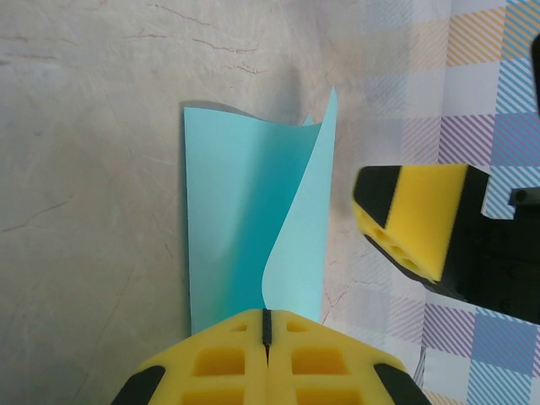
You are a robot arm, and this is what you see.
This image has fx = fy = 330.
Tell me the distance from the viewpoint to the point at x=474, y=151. Approx. 0.580m.
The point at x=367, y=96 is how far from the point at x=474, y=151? Approx. 0.479m.
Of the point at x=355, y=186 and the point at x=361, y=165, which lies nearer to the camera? The point at x=355, y=186.
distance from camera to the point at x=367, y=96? Approx. 0.210m.
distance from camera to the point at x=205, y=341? Approx. 0.071m.
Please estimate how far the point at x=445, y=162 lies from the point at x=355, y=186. Approx. 0.555m.
